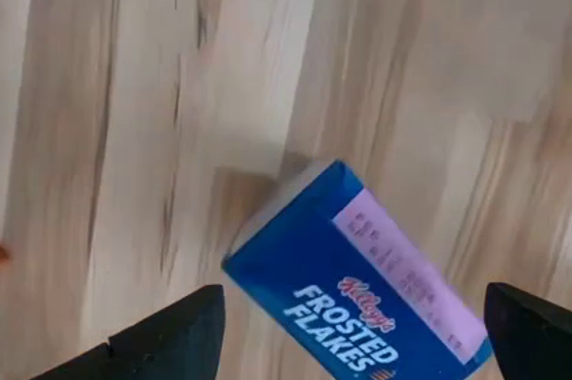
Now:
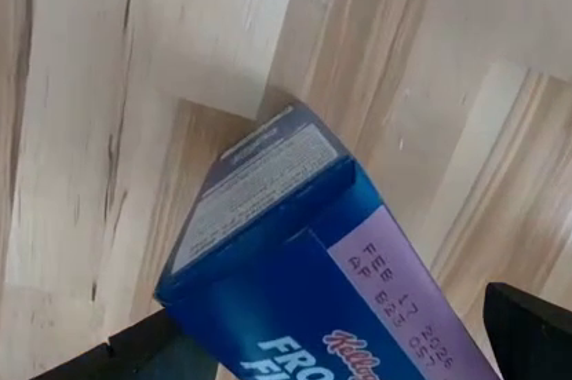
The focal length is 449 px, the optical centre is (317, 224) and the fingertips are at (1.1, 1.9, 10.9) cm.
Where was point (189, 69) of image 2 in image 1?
[225, 146]
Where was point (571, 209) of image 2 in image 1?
[556, 229]
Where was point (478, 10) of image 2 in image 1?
[445, 78]
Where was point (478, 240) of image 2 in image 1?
[479, 261]
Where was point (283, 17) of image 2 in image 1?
[293, 97]
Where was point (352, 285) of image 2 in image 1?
[351, 243]
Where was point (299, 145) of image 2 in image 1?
[312, 173]
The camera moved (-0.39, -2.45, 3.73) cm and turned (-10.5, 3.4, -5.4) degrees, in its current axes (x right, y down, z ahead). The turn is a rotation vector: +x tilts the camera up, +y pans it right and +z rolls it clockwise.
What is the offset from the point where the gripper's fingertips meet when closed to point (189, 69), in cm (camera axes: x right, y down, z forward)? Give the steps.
Same point in image 1: (225, 146)
Lens distortion: small
Corrected for the turn = (225, 146) rotated by (10.5, -3.4, 5.4) degrees = (204, 45)
Shift in y = 45 - 69 = -24 px
Pixels from centre = 45 - 224 = -179 px
Depth = (focal length * move down - pixels from centre * move ahead) / shift = (449 * (-2.45) - (-179) * 3.73) / (-24) = (-1100.05 - (-667.67)) / (-24) = -432.38 / (-24) = 18.0 cm
Right of the camera = (x - centre x) * depth / focal length = (189 - 317) * 18.0 / 449 = -5.1 cm
Down from the camera = (y - centre y) * depth / focal length = (69 - 224) * 18.0 / 449 = -6.2 cm
From the fingertips = (right, down, depth) - fingertips = (-5.1, -6.2, 18.0) - (1.1, 1.9, 10.9) = (-6.2, -8.1, 7.1) cm
Between the fingers? no
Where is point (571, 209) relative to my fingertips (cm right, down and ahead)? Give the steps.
Same point in image 1: (556, 229)
Lens distortion: small
Corrected for the turn = (556, 229) rotated by (10.5, -3.4, 5.4) degrees = (527, 168)
Shift in x = 527 - 571 = -44 px
Pixels from centre = 527 - 317 = 210 px
Depth = (focal length * move right - pixels from centre * move ahead) / shift = (449 * (-0.39) - 210 * 3.73) / (-44) = (-175.11 - 783.3) / (-44) = -958.41 / (-44) = 21.8 cm
Right of the camera = (x - centre x) * depth / focal length = (571 - 317) * 21.8 / 449 = 12.3 cm
Down from the camera = (y - centre y) * depth / focal length = (209 - 224) * 21.8 / 449 = -0.7 cm
From the fingertips = (right, down, depth) - fingertips = (12.3, -0.7, 21.8) - (1.1, 1.9, 10.9) = (11.2, -2.6, 10.9) cm
Between the fingers? no
